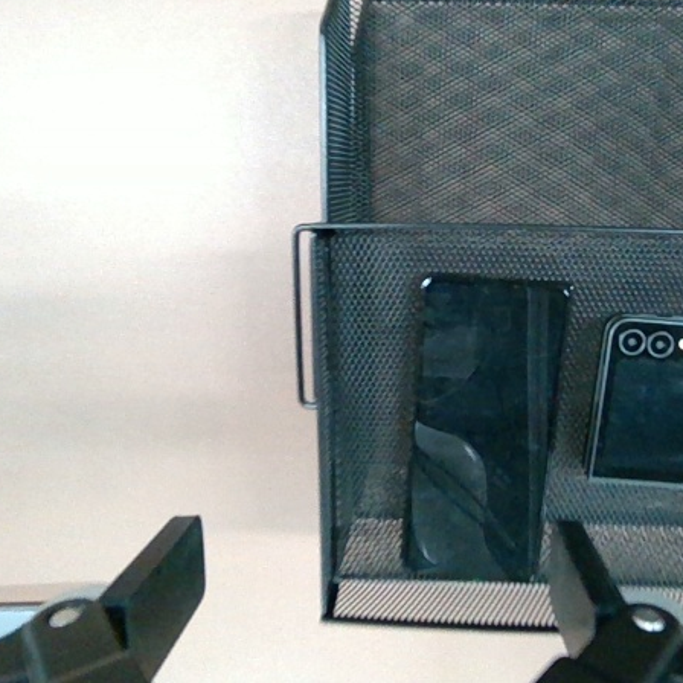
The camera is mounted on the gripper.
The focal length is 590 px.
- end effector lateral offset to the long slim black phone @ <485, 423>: 4.3 centimeters right
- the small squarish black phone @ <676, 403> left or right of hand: right
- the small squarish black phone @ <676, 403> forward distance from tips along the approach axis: 11.8 centimeters
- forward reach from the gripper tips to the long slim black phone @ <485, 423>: 12.3 centimeters
